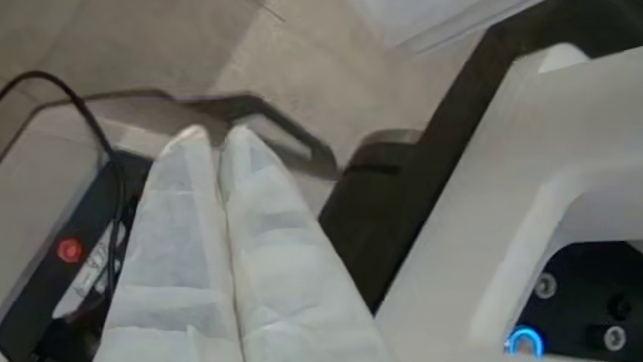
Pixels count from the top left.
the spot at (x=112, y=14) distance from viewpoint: 48.2 inches
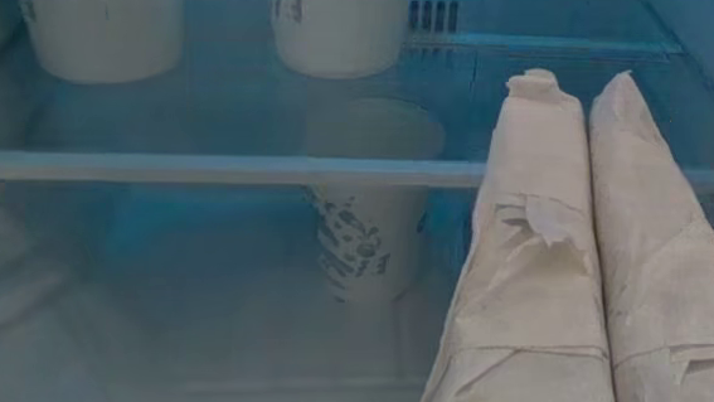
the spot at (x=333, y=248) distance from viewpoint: 17.3 inches
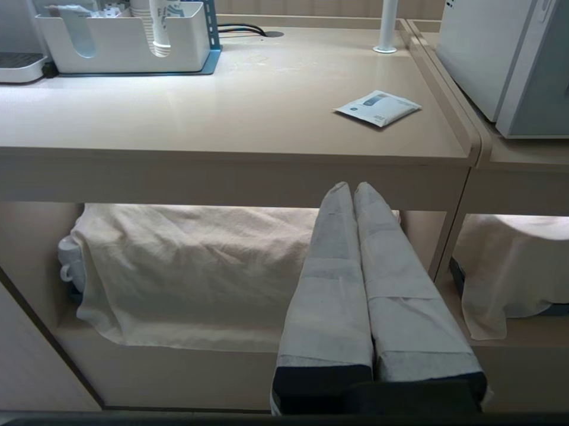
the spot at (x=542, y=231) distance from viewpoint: 30.5 inches
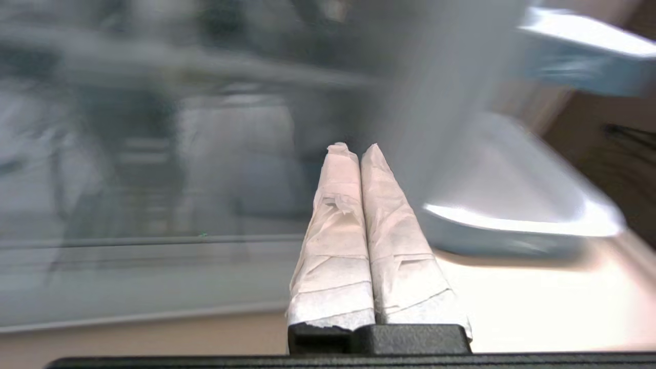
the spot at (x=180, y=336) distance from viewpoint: 11.3 inches
